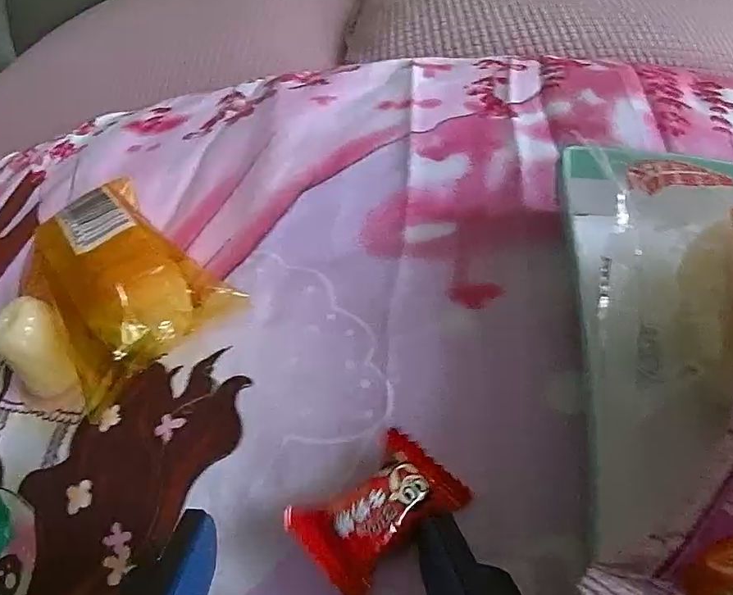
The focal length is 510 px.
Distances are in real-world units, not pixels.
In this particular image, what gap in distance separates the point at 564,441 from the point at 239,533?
0.10 meters

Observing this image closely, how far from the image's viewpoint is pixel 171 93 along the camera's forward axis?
356mm

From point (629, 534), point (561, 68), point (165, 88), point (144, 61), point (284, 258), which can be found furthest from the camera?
point (144, 61)

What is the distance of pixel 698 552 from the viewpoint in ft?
0.21

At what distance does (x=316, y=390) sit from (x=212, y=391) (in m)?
0.04

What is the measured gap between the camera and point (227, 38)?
40.6 cm

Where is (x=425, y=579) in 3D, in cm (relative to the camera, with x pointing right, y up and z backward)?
(1.5, -6.5, -10.5)

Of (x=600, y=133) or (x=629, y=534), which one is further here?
(x=600, y=133)

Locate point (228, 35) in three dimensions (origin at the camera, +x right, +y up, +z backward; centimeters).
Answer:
(-11.8, 24.8, -41.2)

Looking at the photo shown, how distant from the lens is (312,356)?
0.534 ft

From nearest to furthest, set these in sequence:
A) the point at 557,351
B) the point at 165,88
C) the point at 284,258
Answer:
the point at 557,351
the point at 284,258
the point at 165,88

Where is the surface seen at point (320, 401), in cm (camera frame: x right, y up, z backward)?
(-1.4, -3.2, -15.2)

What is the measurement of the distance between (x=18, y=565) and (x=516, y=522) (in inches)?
6.76

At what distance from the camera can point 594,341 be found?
11.5cm

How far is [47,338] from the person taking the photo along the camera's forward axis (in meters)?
0.17

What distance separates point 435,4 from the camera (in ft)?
1.15

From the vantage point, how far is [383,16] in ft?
1.23

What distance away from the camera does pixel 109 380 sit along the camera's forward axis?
0.17 meters

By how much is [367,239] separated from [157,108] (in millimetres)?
218

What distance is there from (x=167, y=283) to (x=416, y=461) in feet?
0.33

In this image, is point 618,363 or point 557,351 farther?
point 557,351

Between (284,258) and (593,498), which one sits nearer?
(593,498)

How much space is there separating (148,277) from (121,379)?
0.137 feet
